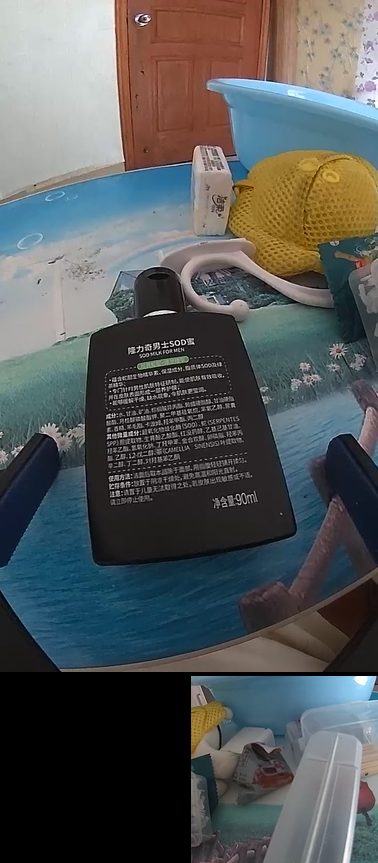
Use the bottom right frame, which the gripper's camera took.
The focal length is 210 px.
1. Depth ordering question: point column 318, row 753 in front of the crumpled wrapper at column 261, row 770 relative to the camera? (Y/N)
Y
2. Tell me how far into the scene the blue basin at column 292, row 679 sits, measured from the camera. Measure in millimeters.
161
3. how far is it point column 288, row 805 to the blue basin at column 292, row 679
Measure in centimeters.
11.0
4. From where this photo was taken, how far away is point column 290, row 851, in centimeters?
8.5
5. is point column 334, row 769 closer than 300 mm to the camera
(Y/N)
Y
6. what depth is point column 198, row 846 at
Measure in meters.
0.148
